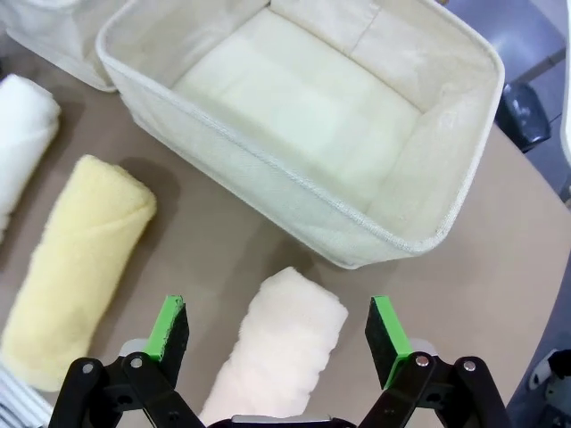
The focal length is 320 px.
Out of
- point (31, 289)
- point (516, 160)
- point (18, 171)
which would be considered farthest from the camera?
point (516, 160)

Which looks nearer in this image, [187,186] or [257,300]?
[257,300]

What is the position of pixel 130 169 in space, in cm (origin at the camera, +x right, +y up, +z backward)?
(-15.1, 4.9, -28.9)

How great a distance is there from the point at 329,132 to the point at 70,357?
325 millimetres

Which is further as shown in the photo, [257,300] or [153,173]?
[153,173]

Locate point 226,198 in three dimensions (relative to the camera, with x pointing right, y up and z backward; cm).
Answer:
(-5.6, 2.1, -29.8)

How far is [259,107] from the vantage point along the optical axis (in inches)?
12.17

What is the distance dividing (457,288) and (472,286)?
23 mm

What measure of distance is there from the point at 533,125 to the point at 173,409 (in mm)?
1494

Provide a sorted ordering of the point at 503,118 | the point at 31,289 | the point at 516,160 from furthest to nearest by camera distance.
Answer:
the point at 503,118 → the point at 516,160 → the point at 31,289

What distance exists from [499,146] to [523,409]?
4.234ft

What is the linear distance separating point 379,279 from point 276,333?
12.9 cm

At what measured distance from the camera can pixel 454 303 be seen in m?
0.32

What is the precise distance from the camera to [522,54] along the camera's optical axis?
1.42m

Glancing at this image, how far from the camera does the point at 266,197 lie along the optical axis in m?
0.23

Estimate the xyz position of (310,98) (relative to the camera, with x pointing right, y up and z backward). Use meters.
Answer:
(0.024, 0.126, -0.318)

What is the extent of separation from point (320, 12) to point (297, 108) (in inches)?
4.44

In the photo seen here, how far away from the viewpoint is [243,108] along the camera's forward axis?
1.007ft

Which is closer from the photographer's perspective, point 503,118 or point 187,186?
point 187,186

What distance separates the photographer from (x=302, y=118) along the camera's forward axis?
0.31m

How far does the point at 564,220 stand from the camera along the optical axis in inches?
14.09

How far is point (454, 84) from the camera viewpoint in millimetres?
268

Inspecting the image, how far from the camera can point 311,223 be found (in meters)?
0.23
